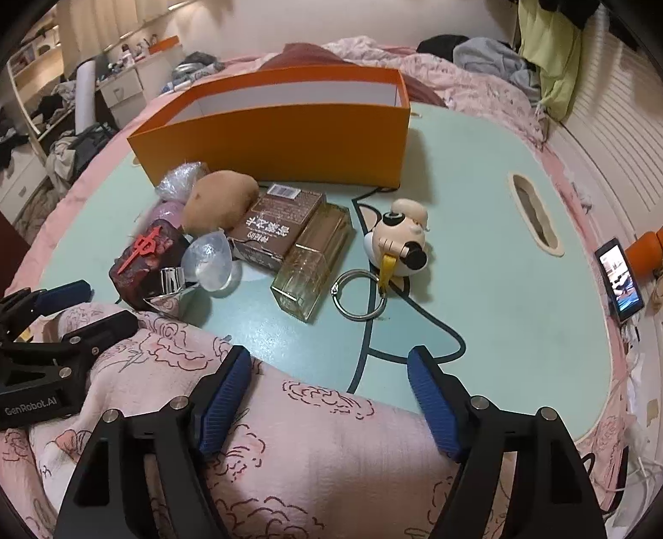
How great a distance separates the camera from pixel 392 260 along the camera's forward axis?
0.413 feet

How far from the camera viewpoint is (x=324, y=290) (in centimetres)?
14.6

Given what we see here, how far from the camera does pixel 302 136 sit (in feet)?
0.511

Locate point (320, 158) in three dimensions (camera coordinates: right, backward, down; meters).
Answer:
(-0.008, -0.171, -0.078)

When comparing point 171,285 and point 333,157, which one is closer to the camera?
point 171,285

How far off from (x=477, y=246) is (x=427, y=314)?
0.221 ft

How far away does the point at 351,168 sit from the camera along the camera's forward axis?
0.177 m

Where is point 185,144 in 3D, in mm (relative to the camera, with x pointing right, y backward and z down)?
(-116, -168, -102)

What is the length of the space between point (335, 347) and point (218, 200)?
0.378ft

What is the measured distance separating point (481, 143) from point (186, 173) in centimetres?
30.3

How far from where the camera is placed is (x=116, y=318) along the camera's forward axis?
0.106 m

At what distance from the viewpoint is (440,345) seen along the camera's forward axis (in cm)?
12.6

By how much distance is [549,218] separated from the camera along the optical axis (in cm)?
17.5

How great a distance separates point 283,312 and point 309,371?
36 millimetres

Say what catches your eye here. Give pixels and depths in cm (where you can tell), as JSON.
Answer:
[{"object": "brown carton", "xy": [278, 225], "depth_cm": 14.7}, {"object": "dog keyring", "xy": [399, 237]}, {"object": "phone", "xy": [621, 278]}, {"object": "glass perfume bottle", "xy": [316, 258]}, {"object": "clear egg-shaped bottle", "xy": [211, 260]}]

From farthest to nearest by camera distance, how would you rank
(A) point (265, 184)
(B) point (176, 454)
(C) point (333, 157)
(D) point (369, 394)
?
(A) point (265, 184) → (C) point (333, 157) → (D) point (369, 394) → (B) point (176, 454)

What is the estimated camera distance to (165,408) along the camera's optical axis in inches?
2.40

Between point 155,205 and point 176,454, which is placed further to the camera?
point 155,205
